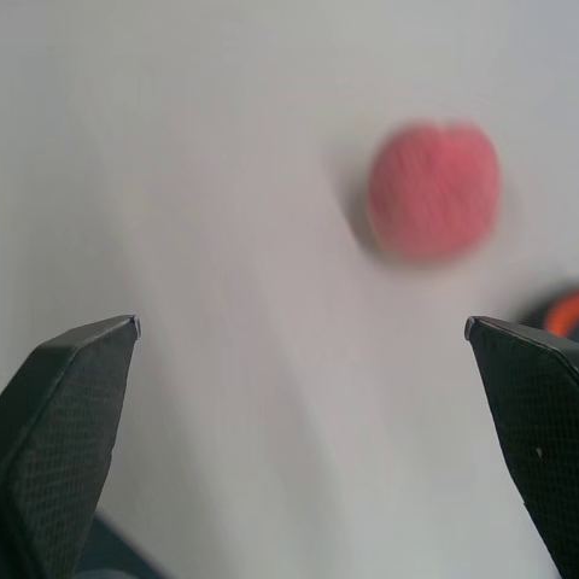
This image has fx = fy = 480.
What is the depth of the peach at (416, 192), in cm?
20.1
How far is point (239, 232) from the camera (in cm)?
25.3
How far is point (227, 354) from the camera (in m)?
0.227
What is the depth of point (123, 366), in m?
0.097
